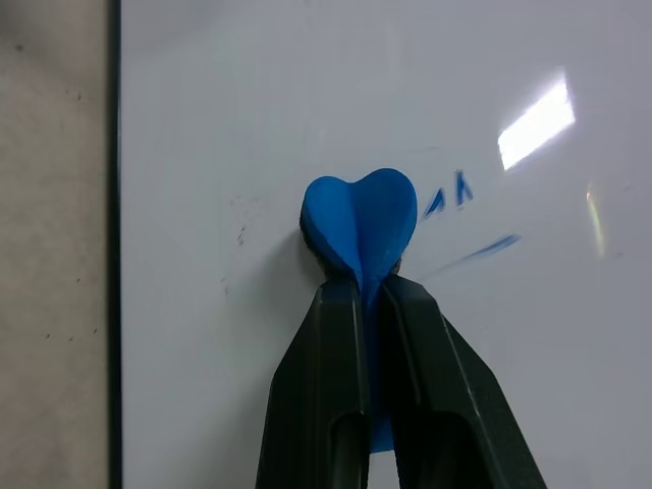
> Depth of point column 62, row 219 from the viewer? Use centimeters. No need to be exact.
12 cm
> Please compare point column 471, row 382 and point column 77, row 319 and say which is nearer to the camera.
Point column 471, row 382
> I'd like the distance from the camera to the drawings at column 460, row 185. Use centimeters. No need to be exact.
12 cm
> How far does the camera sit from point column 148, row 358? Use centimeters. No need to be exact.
11 cm
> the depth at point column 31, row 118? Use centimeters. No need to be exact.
13 cm
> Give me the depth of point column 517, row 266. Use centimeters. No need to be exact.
12 cm
